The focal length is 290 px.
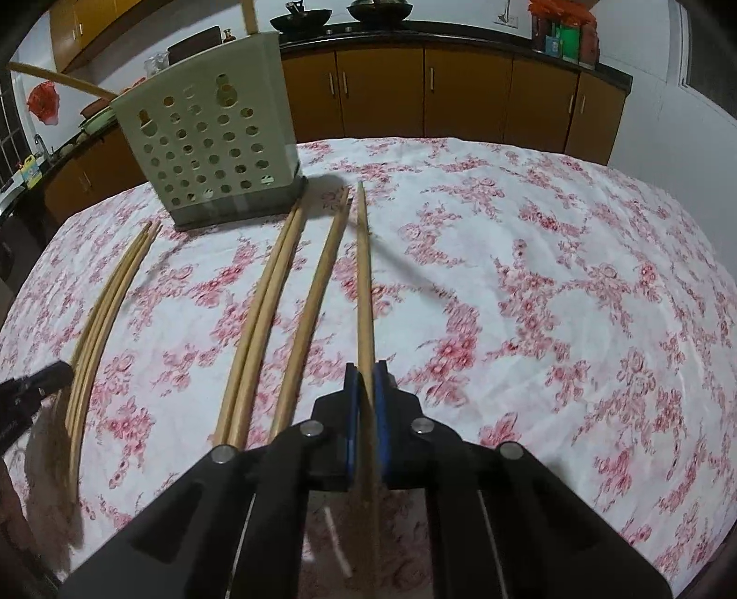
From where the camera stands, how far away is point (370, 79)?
98.9cm

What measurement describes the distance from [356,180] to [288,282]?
0.414 feet

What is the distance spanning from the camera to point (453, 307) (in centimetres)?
15.3

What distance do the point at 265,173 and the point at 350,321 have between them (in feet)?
0.434

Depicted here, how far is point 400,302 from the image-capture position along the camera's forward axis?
157 millimetres

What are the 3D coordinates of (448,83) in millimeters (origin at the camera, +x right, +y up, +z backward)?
(356, 962, -979)

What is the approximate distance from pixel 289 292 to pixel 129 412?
5.13 inches

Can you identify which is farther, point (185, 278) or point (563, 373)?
point (185, 278)

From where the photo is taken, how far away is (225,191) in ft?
0.651

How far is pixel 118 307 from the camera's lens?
169mm

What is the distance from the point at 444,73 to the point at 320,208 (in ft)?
4.030

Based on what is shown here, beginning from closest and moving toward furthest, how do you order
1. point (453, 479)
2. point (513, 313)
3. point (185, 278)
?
point (453, 479), point (513, 313), point (185, 278)

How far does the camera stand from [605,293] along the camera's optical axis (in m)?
0.151

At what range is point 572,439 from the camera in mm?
100

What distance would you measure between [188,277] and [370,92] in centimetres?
125.6

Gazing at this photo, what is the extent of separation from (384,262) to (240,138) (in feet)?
0.441

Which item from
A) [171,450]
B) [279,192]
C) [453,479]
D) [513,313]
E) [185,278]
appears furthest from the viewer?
[279,192]

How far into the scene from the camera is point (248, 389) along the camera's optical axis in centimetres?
12.7

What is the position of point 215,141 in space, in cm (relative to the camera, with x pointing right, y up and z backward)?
(-10.9, 11.3, -16.2)

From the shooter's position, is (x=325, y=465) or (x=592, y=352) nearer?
(x=325, y=465)

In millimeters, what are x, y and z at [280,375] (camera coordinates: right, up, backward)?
(-43, -38, -134)

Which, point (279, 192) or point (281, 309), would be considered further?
point (279, 192)

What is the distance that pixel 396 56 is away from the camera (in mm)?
895
